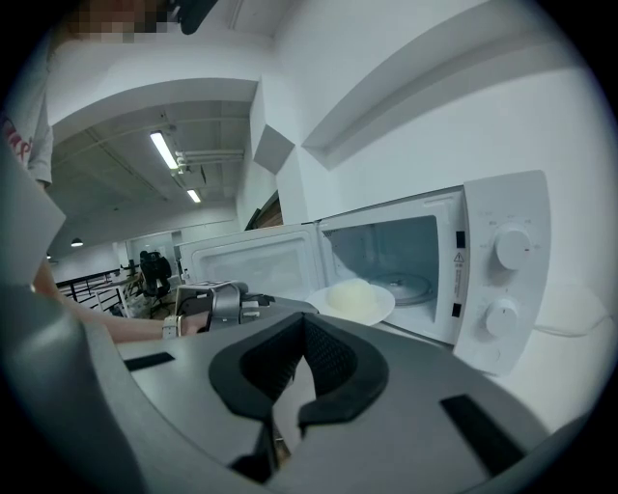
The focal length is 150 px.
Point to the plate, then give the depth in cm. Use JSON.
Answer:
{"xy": [383, 305], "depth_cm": 19.9}

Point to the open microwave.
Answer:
(503, 271)

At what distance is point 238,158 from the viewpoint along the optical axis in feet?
8.973

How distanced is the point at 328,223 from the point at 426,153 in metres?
0.432

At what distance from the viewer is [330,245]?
423 millimetres

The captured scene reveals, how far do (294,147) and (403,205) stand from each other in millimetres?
767

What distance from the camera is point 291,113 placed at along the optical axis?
2.367ft

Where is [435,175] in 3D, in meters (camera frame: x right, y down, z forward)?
(0.427, -0.223, 0.363)

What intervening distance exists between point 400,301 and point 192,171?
4.253 meters

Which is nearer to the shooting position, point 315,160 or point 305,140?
point 305,140

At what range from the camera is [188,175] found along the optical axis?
2837mm

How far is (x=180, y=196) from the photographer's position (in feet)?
13.587

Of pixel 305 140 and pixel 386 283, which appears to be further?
pixel 305 140

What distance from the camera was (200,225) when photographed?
14.667 feet

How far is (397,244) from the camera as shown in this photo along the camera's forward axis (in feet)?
1.556

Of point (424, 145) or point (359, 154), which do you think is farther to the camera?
point (359, 154)

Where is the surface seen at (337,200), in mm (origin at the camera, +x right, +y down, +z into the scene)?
(177, -244, 814)

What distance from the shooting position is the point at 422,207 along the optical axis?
17.7 centimetres

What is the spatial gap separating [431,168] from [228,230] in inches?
217.80
